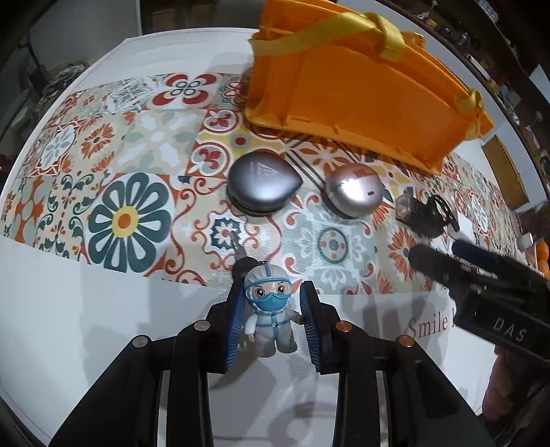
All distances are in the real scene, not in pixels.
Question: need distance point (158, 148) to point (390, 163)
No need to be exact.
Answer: About 28 centimetres.

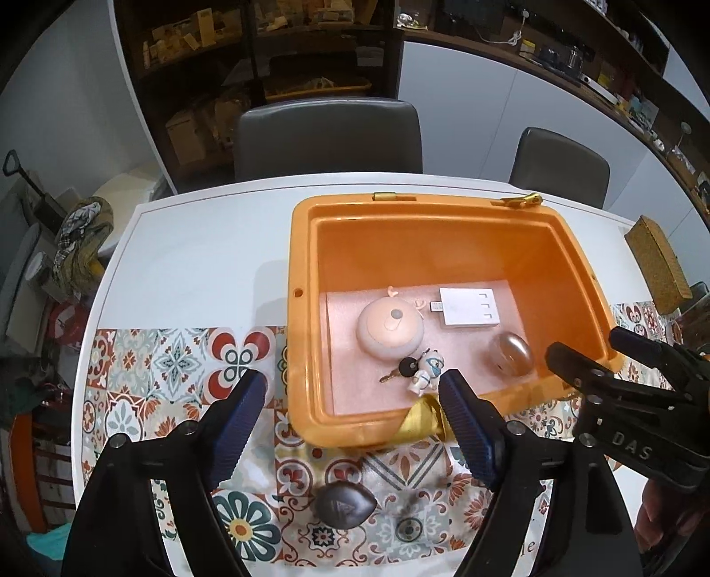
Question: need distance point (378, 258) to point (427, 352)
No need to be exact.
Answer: About 11 centimetres.

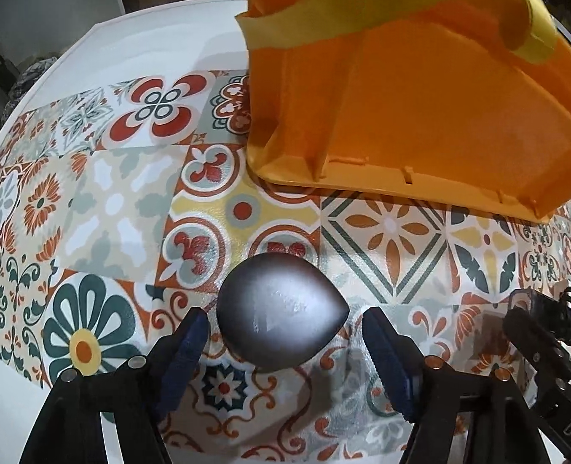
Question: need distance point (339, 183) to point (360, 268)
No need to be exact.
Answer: About 5 centimetres.

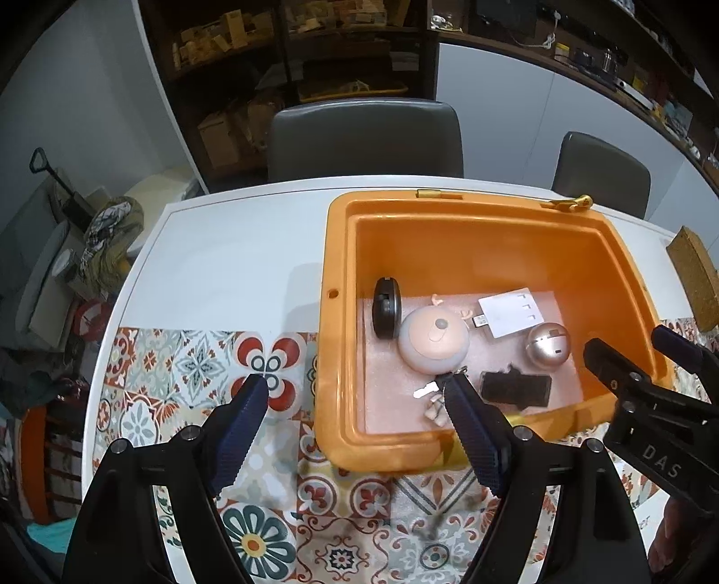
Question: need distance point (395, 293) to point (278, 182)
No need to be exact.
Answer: About 38 centimetres.

